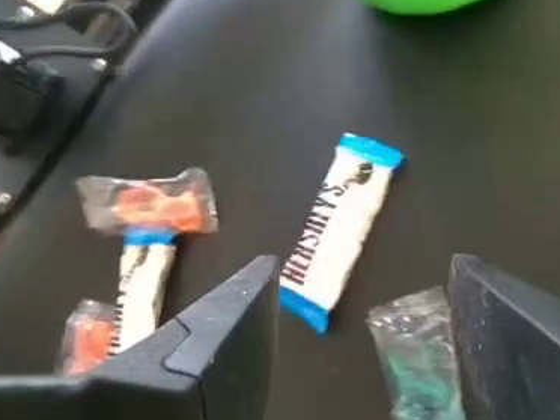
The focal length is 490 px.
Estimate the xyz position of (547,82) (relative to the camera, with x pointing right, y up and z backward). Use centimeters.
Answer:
(12.6, 6.0, -21.7)

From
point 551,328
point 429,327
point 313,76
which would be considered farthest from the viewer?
point 313,76

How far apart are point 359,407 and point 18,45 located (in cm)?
31.2

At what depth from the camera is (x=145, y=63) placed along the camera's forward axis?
338 mm

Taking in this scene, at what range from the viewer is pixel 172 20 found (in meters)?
0.340

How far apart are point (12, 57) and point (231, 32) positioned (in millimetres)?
136

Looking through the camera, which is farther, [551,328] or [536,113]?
[536,113]

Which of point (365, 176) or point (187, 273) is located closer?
point (365, 176)

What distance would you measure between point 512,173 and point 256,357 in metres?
0.174

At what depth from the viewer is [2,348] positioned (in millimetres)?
323

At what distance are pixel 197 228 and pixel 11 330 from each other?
14.6 cm

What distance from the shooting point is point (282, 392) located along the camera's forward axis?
0.234 meters

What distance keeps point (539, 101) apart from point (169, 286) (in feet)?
0.703

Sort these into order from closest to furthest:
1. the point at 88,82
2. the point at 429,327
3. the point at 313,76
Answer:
the point at 429,327, the point at 313,76, the point at 88,82

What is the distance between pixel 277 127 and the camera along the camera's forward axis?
0.277m

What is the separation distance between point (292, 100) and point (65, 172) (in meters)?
0.168

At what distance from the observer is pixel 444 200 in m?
0.223

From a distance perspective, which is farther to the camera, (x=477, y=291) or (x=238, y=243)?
(x=238, y=243)

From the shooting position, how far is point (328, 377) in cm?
22.5

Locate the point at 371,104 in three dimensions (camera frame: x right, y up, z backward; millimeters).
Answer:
(49, 56, -255)

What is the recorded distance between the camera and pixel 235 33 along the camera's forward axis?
31.2cm

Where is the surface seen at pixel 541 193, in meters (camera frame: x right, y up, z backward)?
(0.115, 0.007, -0.205)

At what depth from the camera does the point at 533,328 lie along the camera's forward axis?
0.227 feet
